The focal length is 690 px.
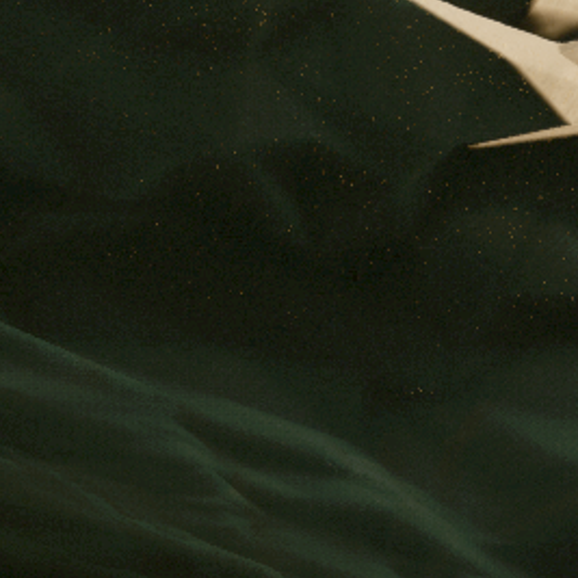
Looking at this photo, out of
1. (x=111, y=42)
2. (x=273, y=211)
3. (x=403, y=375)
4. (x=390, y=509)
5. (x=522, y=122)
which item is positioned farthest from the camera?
(x=390, y=509)

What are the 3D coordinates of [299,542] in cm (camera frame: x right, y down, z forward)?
(20, 237, 742)

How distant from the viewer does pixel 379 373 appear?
12.1ft

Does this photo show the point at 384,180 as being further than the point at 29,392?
No

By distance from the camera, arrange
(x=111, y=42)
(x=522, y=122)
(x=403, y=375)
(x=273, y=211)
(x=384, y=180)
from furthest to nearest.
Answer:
(x=403, y=375) → (x=273, y=211) → (x=384, y=180) → (x=111, y=42) → (x=522, y=122)

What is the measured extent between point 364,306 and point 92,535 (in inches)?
305

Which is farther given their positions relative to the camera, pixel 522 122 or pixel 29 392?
pixel 29 392

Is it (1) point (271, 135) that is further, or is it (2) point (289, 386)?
(2) point (289, 386)

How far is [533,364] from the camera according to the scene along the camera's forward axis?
339 centimetres

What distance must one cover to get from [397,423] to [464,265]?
1.21 meters

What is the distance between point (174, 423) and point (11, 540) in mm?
6211

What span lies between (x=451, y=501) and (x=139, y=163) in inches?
126

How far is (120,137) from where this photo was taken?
343cm

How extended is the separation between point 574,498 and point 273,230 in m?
3.18

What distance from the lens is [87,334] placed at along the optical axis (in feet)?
12.4

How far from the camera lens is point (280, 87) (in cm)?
297

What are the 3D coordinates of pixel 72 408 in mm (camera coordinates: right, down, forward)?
(-1435, 757, 5506)

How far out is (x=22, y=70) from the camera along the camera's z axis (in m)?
3.15

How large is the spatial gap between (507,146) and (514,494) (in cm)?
313

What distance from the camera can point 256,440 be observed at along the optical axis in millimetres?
5051

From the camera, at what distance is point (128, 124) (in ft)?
11.0

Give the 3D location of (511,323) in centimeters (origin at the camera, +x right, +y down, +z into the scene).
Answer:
(106, 16, 321)

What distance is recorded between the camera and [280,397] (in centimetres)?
403
